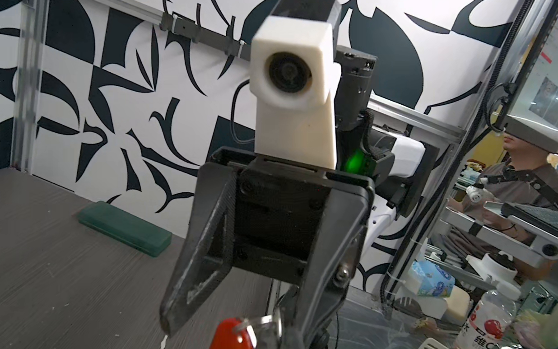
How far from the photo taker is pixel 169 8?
2.242 feet

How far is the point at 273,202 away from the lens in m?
0.173

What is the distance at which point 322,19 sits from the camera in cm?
12.8

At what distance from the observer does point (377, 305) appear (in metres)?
0.778

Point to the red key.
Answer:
(226, 343)

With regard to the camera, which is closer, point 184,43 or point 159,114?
point 184,43

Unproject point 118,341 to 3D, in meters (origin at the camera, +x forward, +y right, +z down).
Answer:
(0.460, -0.245, 0.239)

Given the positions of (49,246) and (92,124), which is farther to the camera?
(92,124)

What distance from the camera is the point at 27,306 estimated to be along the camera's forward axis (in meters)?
0.457

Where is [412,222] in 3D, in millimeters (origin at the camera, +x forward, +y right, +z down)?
(758, 334, 111)

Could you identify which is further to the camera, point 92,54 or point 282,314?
point 92,54

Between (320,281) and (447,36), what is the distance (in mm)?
701

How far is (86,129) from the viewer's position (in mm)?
778

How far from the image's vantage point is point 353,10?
2.150ft

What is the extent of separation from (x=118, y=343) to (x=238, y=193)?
1.391 ft

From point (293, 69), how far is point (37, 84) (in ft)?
2.919

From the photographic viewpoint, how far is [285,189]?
6.55 inches

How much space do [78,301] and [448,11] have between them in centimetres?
87.2
